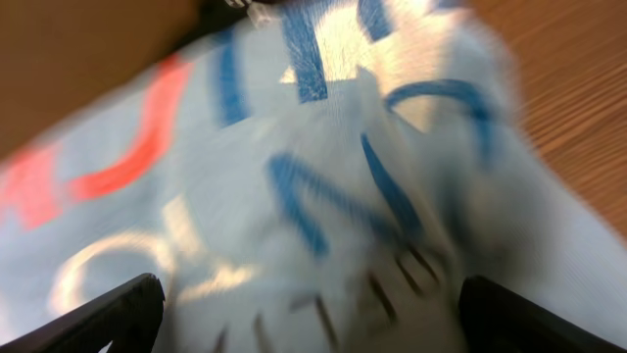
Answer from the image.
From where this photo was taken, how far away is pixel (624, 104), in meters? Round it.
Roughly 0.22m.
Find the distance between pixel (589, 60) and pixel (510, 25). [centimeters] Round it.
Roughly 6cm.
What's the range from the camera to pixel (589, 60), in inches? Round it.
Roughly 9in.
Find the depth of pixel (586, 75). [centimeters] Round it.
Roughly 23cm.
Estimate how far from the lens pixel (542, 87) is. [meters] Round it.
Roughly 0.23m.
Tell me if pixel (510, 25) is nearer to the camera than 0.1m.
No.
